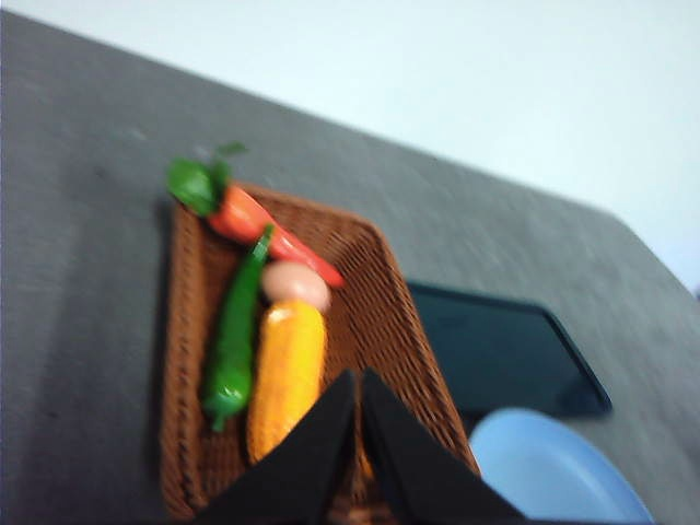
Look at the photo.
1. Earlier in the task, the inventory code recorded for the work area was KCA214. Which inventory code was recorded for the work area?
KCA214
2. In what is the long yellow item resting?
In the brown woven basket
3. Can you see whether the orange-yellow corn @ (286,375) or the point at (664,111) is farther from the camera?
the point at (664,111)
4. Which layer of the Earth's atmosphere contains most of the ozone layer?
The stratosphere contains most of the ozone layer.
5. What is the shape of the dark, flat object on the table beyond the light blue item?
The dark, flat object is roughly rectangular with rounded corners.
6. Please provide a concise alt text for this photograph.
A robotic gripper is positioned above a table holding a basket of colourful produce-like items, a dark tray and a light blue dish.
